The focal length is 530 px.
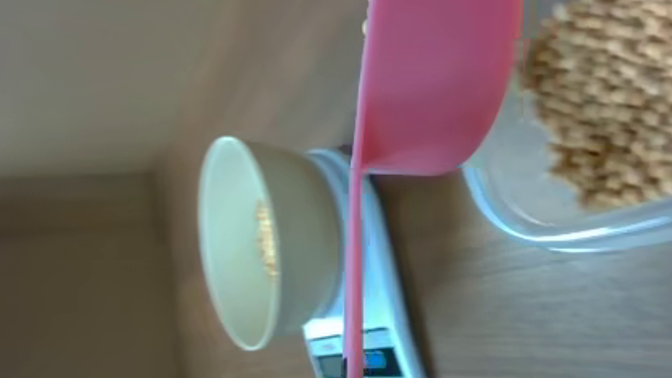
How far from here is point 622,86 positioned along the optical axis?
0.667 ft

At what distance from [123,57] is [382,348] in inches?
22.07

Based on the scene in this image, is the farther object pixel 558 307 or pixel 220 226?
pixel 220 226

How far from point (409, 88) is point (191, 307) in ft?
3.053

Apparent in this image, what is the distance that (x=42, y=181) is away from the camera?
3.565ft

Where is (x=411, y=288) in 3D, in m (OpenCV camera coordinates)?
(0.056, 0.074, 0.385)

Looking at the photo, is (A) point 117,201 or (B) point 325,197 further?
(A) point 117,201

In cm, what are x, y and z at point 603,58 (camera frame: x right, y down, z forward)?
(10.9, -5.3, 21.0)

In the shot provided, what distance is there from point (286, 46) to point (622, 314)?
1.328 feet

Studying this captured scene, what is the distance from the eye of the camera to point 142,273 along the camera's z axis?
44.21 inches

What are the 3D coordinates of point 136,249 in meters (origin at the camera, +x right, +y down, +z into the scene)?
(-0.423, 0.131, 1.129)

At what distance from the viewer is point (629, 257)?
0.237m

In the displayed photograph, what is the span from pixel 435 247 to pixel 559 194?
14.9cm

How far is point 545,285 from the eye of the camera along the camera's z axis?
0.917 feet

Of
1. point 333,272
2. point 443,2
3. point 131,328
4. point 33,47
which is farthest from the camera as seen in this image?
point 131,328

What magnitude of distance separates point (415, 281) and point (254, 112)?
1.078ft

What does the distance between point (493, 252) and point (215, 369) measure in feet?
2.217

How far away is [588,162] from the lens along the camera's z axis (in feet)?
0.707

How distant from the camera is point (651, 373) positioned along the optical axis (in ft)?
0.751

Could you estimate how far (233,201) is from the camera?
48.2 cm

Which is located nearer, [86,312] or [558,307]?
[558,307]

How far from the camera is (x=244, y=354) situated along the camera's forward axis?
73.1cm

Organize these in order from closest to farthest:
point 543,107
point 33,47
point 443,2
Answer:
point 443,2 → point 543,107 → point 33,47
